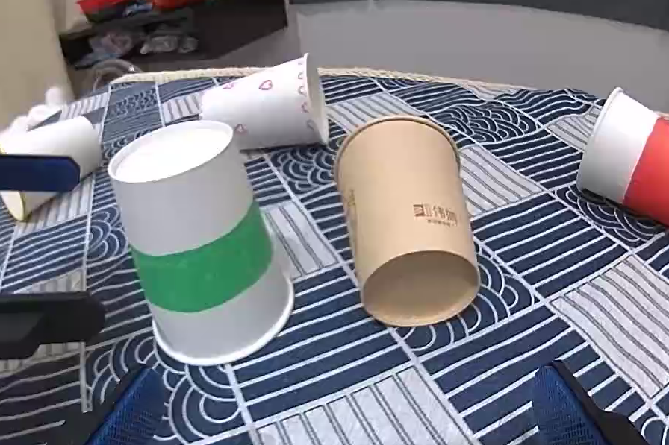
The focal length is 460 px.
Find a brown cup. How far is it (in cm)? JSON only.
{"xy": [399, 182], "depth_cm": 19.7}
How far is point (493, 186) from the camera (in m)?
0.290
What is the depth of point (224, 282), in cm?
18.0
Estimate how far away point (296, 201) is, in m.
0.296
